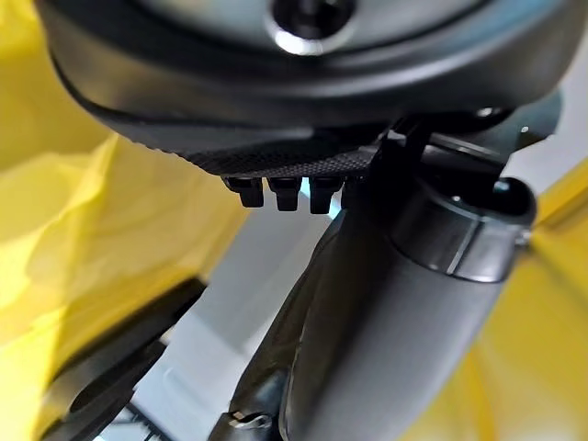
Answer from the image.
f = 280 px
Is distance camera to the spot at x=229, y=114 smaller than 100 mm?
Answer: yes
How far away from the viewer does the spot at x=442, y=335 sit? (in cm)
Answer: around 7 cm
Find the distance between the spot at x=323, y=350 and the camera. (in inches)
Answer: around 4 in
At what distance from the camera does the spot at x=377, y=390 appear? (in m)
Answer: around 0.09 m
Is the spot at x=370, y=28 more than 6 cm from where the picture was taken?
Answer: no
